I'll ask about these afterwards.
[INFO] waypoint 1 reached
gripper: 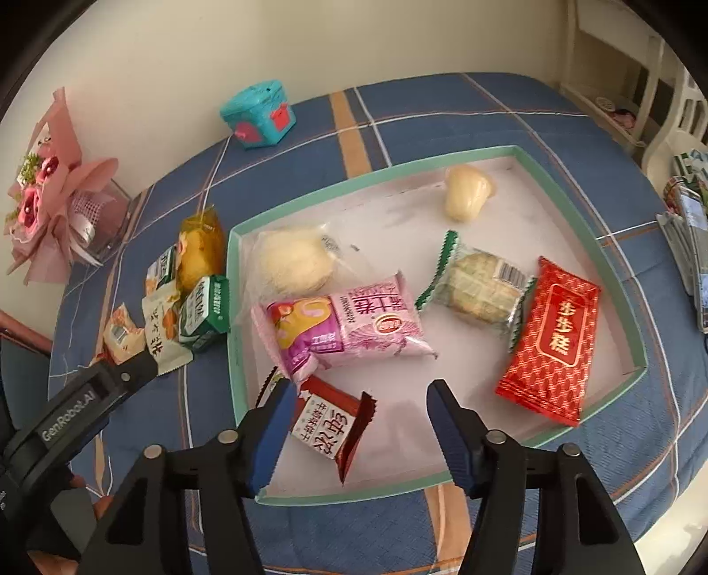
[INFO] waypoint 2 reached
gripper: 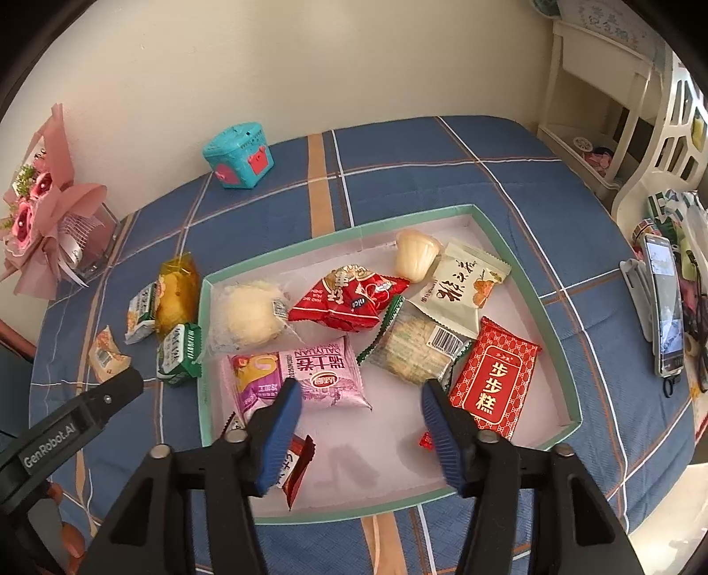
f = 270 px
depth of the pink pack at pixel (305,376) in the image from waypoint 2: 17.3 cm
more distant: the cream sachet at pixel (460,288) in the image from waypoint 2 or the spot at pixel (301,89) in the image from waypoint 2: The spot at pixel (301,89) in the image from waypoint 2
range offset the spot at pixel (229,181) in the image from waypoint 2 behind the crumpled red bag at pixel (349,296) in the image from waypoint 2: 15.1 cm
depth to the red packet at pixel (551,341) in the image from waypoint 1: 13.8 cm
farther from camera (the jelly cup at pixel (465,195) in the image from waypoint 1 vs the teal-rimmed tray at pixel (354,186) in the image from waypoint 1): The teal-rimmed tray
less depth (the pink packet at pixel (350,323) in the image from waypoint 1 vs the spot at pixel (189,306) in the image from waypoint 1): The pink packet at pixel (350,323) in the image from waypoint 1
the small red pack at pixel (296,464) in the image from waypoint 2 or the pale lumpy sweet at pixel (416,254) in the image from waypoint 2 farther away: The pale lumpy sweet
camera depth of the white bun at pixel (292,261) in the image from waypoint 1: 17.4 cm
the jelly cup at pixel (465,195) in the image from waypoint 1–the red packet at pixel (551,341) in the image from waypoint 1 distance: 12.5 cm
